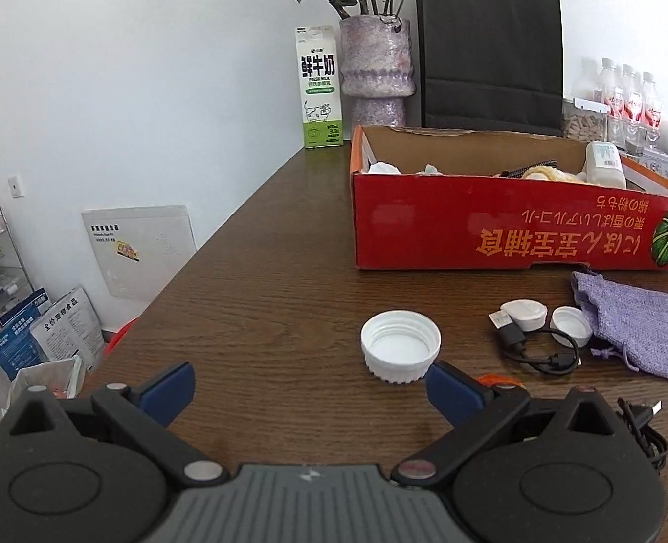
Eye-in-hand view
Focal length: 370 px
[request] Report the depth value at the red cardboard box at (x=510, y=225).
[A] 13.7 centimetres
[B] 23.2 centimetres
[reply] B
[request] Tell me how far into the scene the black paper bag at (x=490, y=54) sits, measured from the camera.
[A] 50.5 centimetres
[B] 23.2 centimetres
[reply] A
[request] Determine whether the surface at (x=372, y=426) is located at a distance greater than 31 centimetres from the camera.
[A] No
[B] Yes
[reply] A
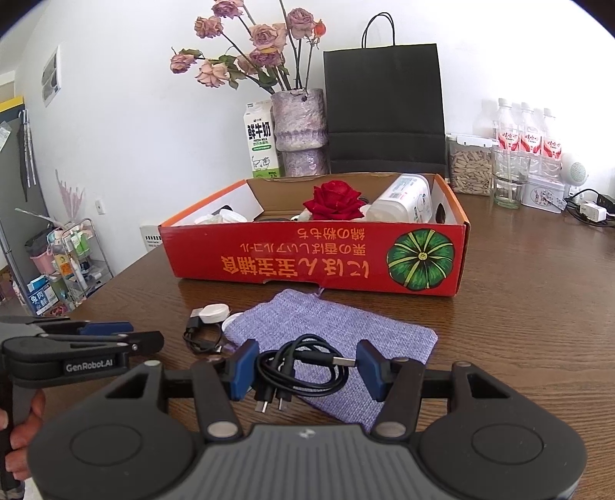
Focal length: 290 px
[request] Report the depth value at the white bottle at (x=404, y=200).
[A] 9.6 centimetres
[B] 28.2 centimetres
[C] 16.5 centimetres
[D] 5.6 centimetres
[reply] B
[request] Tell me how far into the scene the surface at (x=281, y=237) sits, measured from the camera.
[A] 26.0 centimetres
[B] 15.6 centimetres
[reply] A
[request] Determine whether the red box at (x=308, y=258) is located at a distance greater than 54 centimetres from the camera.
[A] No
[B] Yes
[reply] A
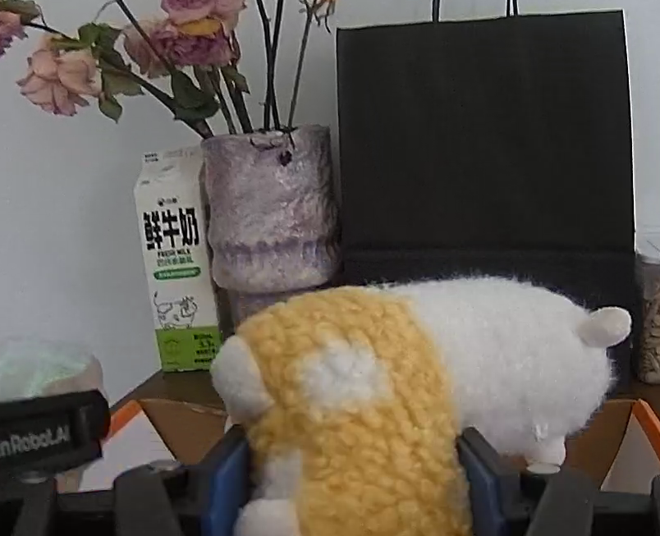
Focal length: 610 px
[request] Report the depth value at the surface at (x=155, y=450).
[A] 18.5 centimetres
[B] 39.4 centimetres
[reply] B
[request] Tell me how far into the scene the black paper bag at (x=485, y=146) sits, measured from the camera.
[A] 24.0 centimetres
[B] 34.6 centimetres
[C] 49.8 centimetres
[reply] C
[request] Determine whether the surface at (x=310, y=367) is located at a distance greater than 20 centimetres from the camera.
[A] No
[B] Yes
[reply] A
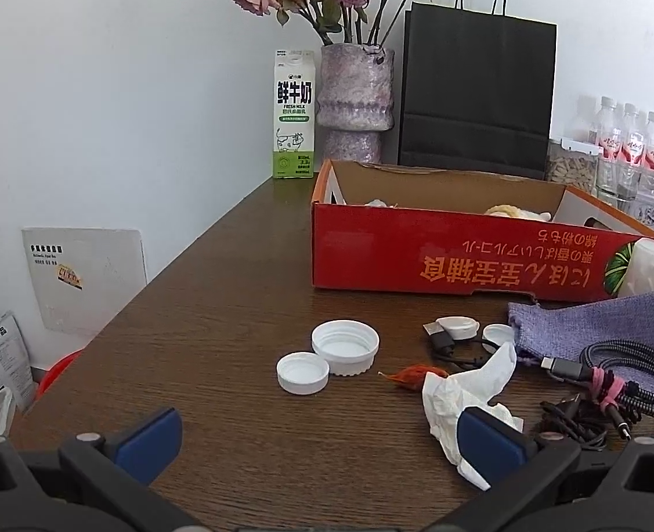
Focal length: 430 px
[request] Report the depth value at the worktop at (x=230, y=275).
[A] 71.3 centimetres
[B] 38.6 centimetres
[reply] B
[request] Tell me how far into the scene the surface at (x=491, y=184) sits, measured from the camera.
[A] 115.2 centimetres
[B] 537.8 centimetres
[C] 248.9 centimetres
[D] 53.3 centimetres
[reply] D
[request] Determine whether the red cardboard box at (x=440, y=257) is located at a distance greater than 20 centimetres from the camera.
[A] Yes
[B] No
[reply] A
